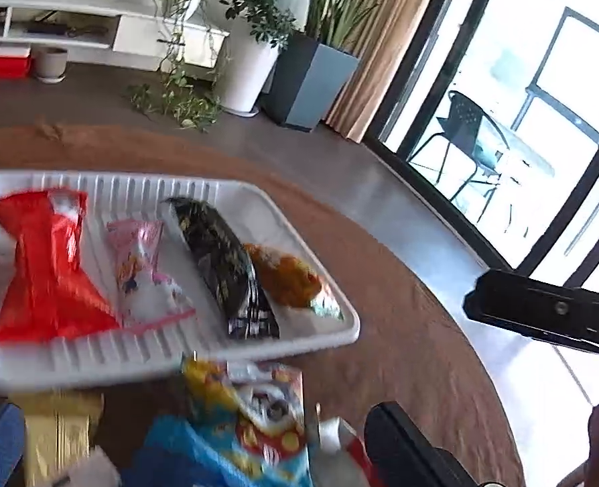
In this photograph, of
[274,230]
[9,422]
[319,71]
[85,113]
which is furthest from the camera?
[319,71]

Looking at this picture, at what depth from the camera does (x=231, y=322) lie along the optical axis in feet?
0.921

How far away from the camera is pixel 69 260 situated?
22.9 centimetres

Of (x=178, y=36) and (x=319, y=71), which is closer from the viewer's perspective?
(x=178, y=36)

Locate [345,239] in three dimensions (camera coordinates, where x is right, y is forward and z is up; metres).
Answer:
(0.056, 0.498, 0.005)

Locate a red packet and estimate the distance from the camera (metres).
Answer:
(46, 273), 0.209 metres

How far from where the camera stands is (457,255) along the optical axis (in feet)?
7.136

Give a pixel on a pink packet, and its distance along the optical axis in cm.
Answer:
[140, 273], 26.3 cm

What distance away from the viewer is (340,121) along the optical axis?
267.9 centimetres

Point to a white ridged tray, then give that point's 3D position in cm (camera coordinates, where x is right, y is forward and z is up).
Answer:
(140, 370), at (-8.5, 20.4, -6.9)

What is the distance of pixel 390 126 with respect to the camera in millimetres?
2792

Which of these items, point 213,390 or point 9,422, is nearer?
point 9,422

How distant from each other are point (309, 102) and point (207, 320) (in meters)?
2.206

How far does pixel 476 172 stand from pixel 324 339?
98.69 inches

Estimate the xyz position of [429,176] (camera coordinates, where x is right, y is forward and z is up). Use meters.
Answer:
(0.889, 2.687, 0.453)

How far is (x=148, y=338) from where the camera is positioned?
0.252 m

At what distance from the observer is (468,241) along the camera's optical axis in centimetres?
240.9

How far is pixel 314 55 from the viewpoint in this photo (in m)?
2.072

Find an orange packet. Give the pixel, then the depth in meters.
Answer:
(287,280), 0.325 meters

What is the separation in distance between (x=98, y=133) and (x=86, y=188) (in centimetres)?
16.1

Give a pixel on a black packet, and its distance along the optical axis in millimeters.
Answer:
(227, 273), 302 millimeters

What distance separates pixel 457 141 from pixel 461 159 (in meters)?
0.120
